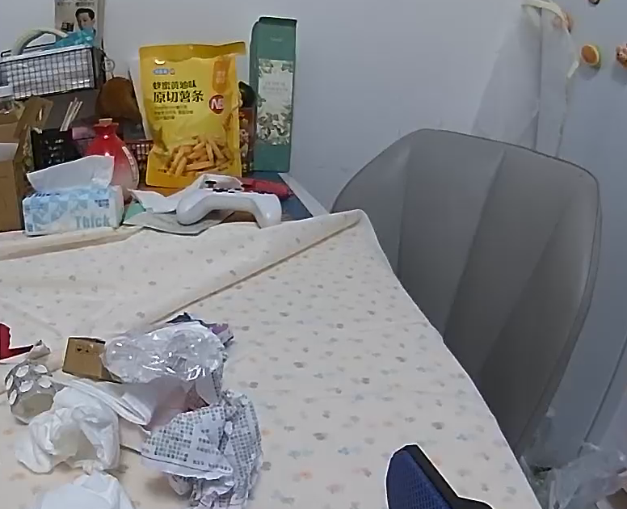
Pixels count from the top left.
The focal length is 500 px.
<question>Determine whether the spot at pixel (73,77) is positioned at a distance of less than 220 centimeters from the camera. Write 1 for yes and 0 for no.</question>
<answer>1</answer>
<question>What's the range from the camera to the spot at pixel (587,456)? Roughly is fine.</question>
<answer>97 centimeters</answer>
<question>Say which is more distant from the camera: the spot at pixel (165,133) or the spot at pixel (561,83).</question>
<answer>the spot at pixel (561,83)</answer>
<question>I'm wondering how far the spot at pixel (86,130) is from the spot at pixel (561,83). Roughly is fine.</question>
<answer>115 centimeters</answer>
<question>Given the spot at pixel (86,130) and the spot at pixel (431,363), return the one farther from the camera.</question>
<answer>the spot at pixel (86,130)</answer>
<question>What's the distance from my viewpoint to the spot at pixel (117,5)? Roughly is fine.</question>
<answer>98 centimeters</answer>
